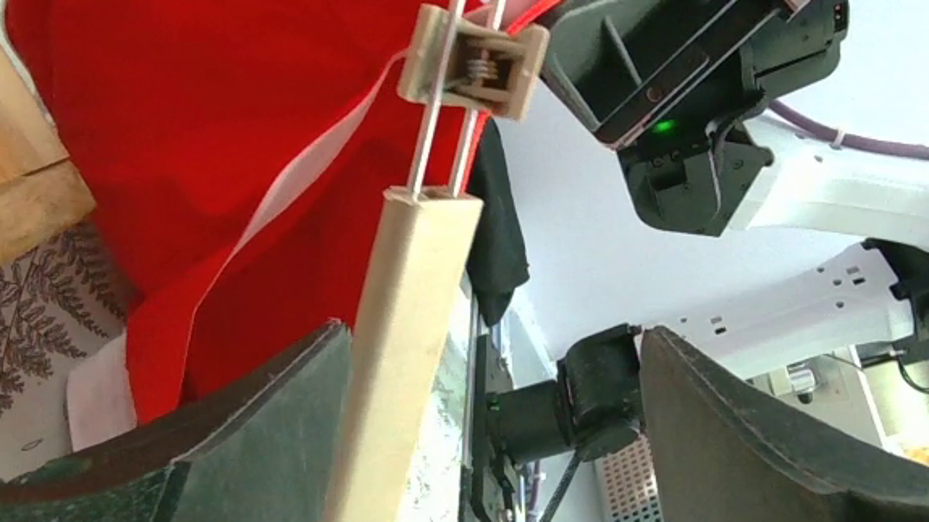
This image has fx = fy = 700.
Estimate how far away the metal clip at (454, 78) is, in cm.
16.2
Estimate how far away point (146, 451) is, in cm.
7.9
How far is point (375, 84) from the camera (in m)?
0.203
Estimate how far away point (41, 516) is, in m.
0.049
